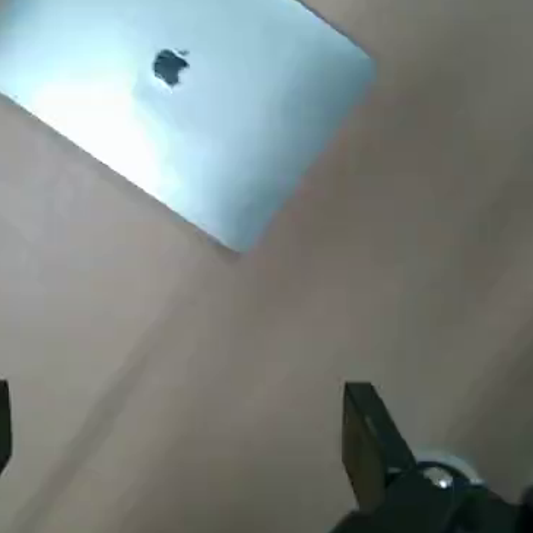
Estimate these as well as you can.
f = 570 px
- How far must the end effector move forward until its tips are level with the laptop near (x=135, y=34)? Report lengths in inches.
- The laptop near (x=135, y=34): 13.9 inches.
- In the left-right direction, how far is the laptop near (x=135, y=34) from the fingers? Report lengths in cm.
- 6.2 centimetres to the left, more or less.
